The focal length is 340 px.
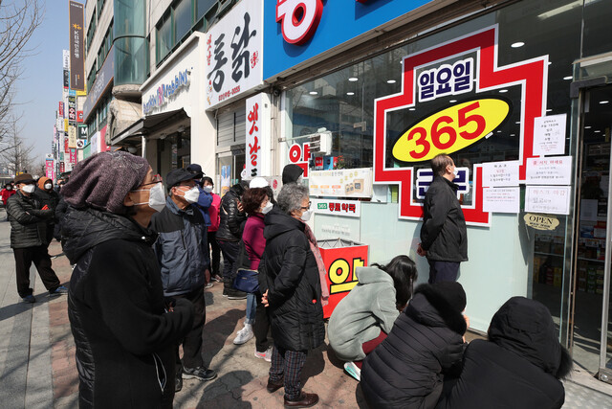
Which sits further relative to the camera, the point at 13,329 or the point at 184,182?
the point at 13,329

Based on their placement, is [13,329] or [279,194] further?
[13,329]

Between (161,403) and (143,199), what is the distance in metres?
0.89

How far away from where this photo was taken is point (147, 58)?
15203 mm

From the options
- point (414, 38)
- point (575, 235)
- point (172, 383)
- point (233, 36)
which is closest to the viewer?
point (172, 383)

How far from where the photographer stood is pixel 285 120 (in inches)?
293

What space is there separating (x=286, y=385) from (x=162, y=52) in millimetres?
14256

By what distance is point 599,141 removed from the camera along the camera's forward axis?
575 centimetres

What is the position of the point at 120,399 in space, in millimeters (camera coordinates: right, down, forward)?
(-723, 762, 1347)

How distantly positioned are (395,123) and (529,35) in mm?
1777

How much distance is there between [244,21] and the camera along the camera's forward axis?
784cm

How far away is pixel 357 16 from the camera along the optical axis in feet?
16.5

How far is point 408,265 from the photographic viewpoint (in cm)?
311

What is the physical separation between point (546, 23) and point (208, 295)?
555 centimetres

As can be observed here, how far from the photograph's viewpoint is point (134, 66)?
16.2m

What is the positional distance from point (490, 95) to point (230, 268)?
426 cm

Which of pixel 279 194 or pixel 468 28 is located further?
pixel 468 28

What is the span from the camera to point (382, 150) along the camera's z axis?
503 cm

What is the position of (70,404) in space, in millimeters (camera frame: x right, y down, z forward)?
(-1902, 1613, 2783)

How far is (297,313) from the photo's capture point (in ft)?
8.61

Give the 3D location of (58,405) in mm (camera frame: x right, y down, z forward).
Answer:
(-1984, 1611, 2768)

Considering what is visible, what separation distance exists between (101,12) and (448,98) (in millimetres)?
26353

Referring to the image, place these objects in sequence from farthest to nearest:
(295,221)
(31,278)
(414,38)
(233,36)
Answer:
(233,36) > (31,278) > (414,38) > (295,221)
